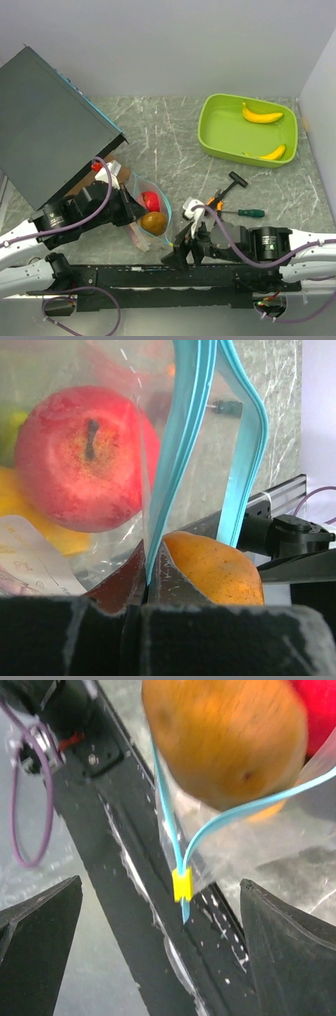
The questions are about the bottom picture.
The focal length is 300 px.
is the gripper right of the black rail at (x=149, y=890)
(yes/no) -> yes
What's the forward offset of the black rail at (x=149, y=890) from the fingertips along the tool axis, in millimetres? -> 95 millimetres more.
